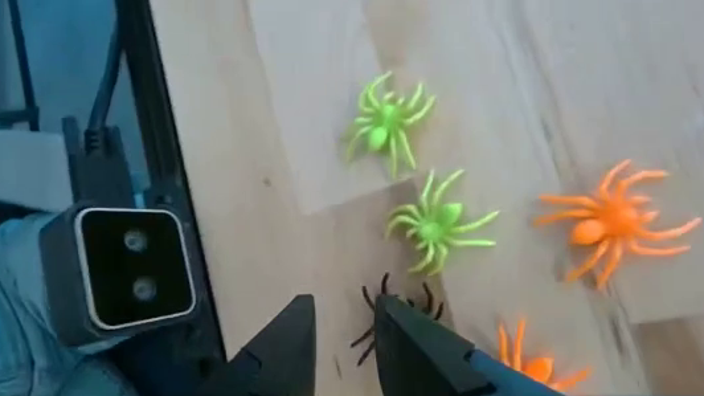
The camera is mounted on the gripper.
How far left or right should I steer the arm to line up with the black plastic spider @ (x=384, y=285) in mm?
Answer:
15 mm right, approximately.
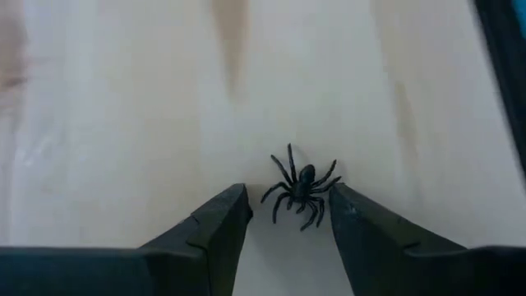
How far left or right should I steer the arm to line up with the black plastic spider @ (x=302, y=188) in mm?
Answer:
3 mm right, approximately.
